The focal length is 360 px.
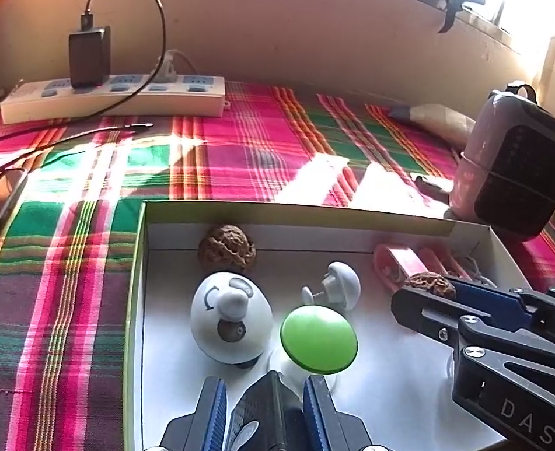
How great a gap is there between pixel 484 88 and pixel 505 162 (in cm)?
40.6

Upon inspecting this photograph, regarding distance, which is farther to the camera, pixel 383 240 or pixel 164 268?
pixel 383 240

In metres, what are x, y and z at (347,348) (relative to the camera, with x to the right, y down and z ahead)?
(0.029, 0.049, 0.137)

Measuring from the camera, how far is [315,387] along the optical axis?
0.102m

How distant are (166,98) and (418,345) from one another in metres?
0.317

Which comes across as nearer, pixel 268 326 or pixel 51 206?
pixel 268 326

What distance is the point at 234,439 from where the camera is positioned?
0.094 meters

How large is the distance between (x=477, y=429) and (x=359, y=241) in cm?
13.3

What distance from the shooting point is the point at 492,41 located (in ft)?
1.635

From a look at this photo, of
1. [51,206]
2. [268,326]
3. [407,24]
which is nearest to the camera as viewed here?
[268,326]

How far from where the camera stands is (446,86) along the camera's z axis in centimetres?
54.5

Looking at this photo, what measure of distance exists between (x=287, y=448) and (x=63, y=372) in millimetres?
113

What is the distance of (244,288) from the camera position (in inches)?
6.37

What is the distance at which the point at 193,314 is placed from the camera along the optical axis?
15.0 centimetres

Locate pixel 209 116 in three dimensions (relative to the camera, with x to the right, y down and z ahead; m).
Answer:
(-0.069, -0.116, 0.362)

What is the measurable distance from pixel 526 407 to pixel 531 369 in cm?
1.5

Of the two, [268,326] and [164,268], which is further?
[164,268]

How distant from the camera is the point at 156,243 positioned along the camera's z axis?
0.194 meters

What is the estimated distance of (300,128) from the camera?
0.384 meters

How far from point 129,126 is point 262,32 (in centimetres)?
26.3

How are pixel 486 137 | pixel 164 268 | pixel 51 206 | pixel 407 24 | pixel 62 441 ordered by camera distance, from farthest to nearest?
pixel 407 24 → pixel 486 137 → pixel 51 206 → pixel 164 268 → pixel 62 441

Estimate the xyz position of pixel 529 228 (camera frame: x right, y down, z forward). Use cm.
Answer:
(24.2, -1.0, 28.7)

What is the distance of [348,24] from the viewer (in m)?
0.472
